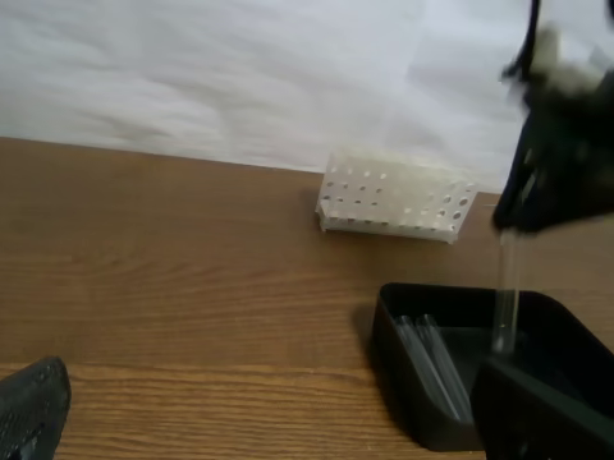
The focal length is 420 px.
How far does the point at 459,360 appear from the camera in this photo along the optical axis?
0.364m

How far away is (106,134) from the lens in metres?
0.572

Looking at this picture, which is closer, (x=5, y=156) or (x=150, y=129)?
(x=5, y=156)

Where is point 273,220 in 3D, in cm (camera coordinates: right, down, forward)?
(-4.2, -1.2, 50.4)

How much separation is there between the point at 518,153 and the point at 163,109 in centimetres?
45.6

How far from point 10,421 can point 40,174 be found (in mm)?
498

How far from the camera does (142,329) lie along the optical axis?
0.315m

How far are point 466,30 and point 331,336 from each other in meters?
0.477

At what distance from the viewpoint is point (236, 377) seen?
29.7 centimetres

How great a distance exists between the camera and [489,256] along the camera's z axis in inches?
21.64

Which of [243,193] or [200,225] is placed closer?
[200,225]

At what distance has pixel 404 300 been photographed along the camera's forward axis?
368 millimetres

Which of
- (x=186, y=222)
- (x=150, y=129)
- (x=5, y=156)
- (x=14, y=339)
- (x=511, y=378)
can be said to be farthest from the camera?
(x=150, y=129)

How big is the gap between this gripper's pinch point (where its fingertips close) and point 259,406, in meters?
0.205

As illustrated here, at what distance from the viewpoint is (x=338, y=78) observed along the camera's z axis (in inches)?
23.24

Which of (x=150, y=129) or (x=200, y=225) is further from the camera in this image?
(x=150, y=129)

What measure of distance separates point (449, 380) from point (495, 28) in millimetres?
496

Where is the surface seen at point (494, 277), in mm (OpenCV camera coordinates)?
(217, 56, 504)

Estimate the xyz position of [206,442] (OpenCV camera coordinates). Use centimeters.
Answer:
(-6.3, 13.2, 25.1)

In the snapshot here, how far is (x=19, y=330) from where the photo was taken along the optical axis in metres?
0.286

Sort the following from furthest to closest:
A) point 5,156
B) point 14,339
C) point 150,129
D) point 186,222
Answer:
1. point 150,129
2. point 5,156
3. point 186,222
4. point 14,339

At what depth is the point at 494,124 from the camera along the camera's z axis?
677 mm

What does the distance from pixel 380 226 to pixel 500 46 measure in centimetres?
33.2

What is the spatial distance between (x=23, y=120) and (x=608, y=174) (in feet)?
2.123

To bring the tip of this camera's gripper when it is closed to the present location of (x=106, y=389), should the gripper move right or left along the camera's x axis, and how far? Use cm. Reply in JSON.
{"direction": "left", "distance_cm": 12.5}

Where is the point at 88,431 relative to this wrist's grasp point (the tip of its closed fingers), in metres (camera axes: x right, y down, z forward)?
(-0.123, 0.086, 0.142)

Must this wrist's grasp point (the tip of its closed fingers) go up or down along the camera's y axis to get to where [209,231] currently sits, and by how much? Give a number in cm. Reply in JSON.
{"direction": "up", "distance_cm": 3.4}
